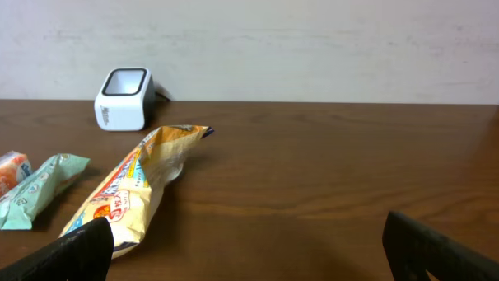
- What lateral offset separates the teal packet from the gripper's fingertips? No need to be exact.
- left: 251 mm
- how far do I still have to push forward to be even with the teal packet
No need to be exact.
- 155 mm
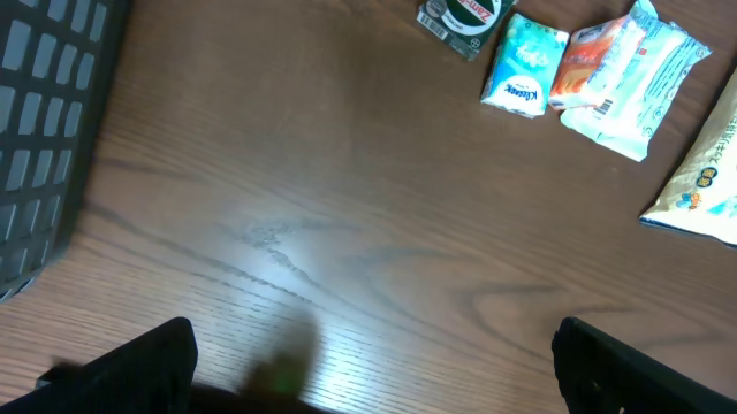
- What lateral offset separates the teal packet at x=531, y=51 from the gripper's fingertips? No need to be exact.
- right: 137 mm
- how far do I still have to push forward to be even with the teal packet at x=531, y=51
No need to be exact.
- 273 mm
